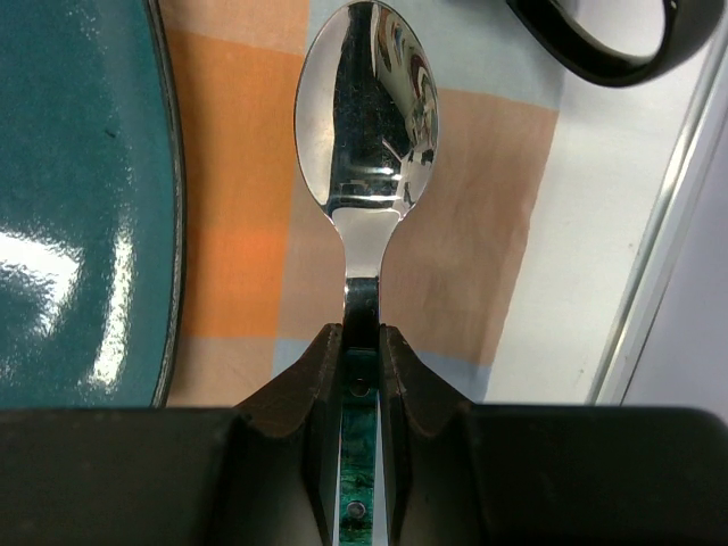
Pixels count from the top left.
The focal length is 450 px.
**Question:** Which one is farther, camera-wise: pixel (585, 175) or pixel (323, 444)? Reply in plain English.
**Answer:** Of pixel (585, 175) and pixel (323, 444), the more distant from the viewpoint is pixel (585, 175).

**Question:** Depth ordering question: pixel (97, 313) in front of pixel (609, 133) relative to the camera? (yes/no)
**Answer:** Yes.

**Question:** What's the range from the camera to pixel (42, 159)? Reply in plain English.
**Answer:** Pixel (42, 159) is at a depth of 13.7 cm.

**Question:** Report the depth value at pixel (197, 96). Reply in plain English.
**Answer:** From where the picture was taken, pixel (197, 96) is about 14.5 cm away.

**Question:** In this picture, how far from the camera is pixel (64, 74)? Reply in plain English.
**Answer:** Looking through the camera, pixel (64, 74) is about 12.9 cm away.

**Question:** Distance, pixel (42, 159) to pixel (609, 133)? Reply in plain English.
**Answer:** distance from pixel (42, 159) to pixel (609, 133) is roughly 20.5 cm

**Question:** how far away is pixel (585, 175) from pixel (197, 96)
Reply in plain English.
**Answer:** The straight-line distance between pixel (197, 96) and pixel (585, 175) is 15.2 cm.

